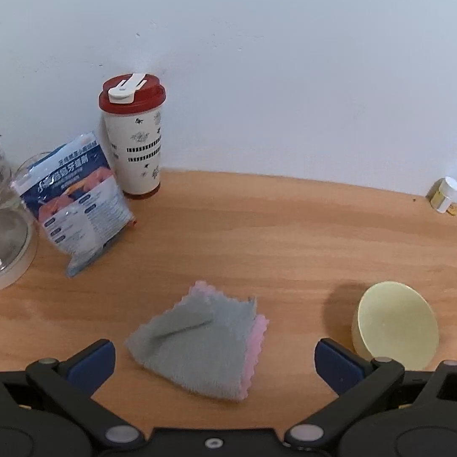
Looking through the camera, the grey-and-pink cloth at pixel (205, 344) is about 33.0 cm away.
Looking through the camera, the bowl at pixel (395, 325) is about 33.9 cm away.
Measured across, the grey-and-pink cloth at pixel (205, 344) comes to 12.4 cm.
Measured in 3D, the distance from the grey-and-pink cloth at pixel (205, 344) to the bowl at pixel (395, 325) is 23.0 cm.
